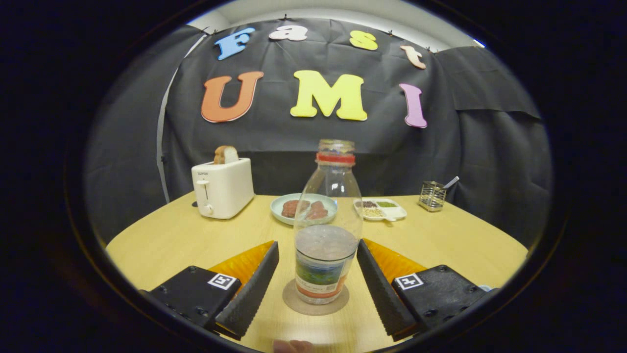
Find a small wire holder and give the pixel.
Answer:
(432, 196)

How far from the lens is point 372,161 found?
0.687 metres

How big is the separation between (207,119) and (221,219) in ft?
1.751

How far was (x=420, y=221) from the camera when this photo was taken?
39.5 centimetres

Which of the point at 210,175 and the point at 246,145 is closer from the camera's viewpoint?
the point at 210,175

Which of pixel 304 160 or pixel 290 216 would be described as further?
pixel 304 160

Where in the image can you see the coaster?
(316, 309)

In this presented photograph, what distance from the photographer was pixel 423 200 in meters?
0.521

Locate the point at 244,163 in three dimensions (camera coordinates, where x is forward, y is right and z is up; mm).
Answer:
(455, -226, 66)

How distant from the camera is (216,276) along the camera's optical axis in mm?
66

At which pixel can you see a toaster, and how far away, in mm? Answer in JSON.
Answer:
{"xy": [223, 189], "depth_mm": 345}

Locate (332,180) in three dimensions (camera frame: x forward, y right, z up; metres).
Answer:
(0.113, 0.010, 0.002)

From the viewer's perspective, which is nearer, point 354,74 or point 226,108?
point 226,108

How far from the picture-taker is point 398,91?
25.82 inches

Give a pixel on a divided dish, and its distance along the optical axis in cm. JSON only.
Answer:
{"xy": [381, 210], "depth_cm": 47.0}

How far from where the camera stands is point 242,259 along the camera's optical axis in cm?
10.1

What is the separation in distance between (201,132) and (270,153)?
0.372m

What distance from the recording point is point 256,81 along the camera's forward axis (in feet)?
1.828

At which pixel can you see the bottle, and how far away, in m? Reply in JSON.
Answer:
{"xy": [327, 230], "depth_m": 0.110}

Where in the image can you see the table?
(171,240)

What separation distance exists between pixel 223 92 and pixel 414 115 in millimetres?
980

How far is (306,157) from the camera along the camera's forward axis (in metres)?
0.631

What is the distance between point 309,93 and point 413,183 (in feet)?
2.392
